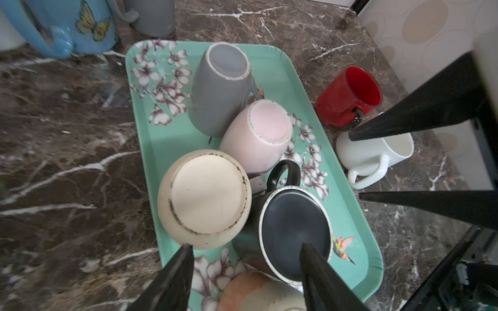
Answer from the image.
### Does the hand's line of travel pass the pink mug near (x=256, y=138) at a distance of 0.01m or less?
No.

### How far is the pink mug near (x=256, y=138) in front of your fingers, counting only the gripper's forward direction? Use metres.
About 0.101m.

### In the wrist image, what vertical offset does the blue butterfly mug near (x=78, y=22) have from the end effector's pointing axis? Use metres.
Up 0.128m.

### Determine if the end effector, advanced 0.16m along its pointing direction, would still be short of the green flowered tray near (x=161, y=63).
Yes.

### Must the end effector translate rightward to align with the green flowered tray?
No.

### The red mug near (x=351, y=96) — how much sideways and how much up or down to line up? Use metres.
Right 0.179m / up 0.038m.

### distance from camera to the blue butterfly mug near (x=78, y=22)? Use metres.
About 0.213m.

